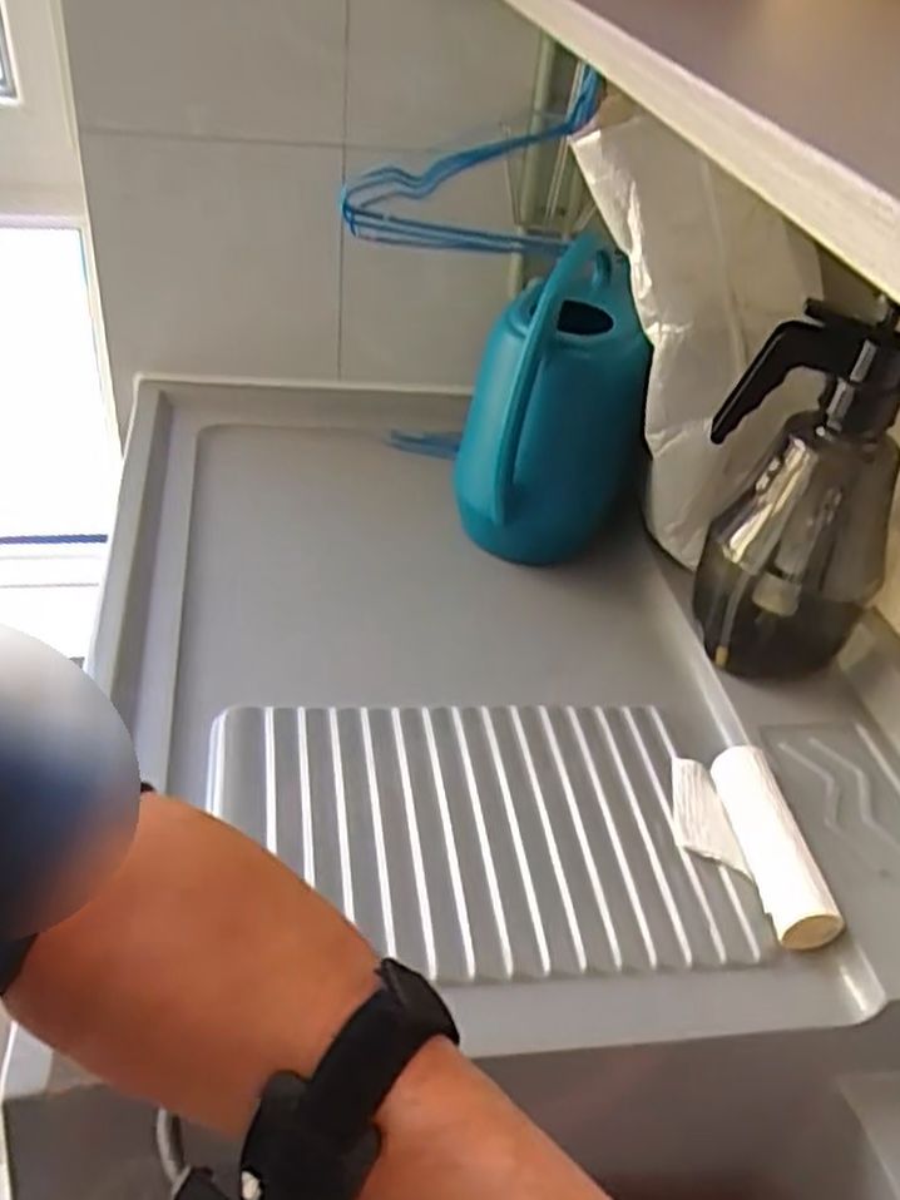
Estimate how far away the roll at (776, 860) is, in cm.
60.1
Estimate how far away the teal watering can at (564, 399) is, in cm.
77.7
